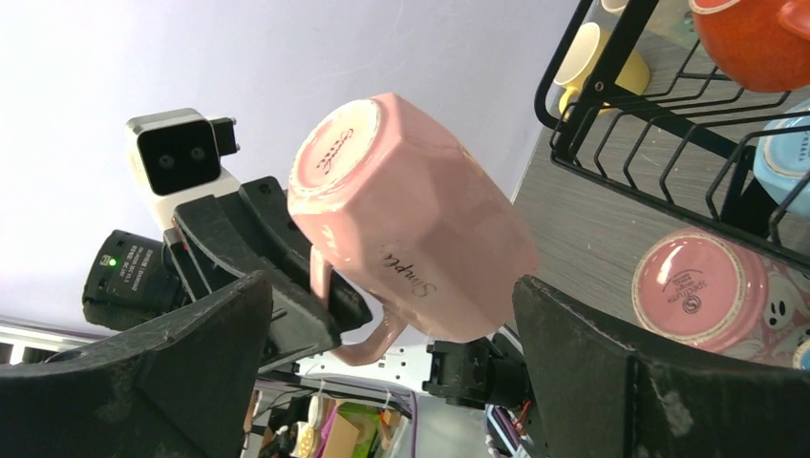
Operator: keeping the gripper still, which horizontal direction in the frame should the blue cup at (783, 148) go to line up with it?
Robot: left
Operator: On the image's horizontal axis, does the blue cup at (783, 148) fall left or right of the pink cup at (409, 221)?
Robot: right
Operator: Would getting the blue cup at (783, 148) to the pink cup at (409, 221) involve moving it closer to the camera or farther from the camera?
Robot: closer
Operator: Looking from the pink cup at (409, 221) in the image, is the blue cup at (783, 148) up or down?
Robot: up
